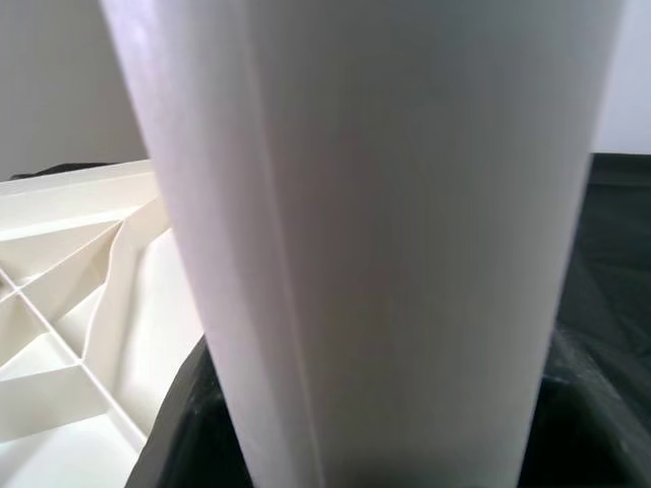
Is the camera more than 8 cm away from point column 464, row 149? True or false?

false

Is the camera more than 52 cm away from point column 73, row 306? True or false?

false

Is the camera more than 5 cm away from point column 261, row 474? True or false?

true

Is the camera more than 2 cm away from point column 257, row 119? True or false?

true

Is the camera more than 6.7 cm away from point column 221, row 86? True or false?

false

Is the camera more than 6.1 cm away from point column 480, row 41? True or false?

false

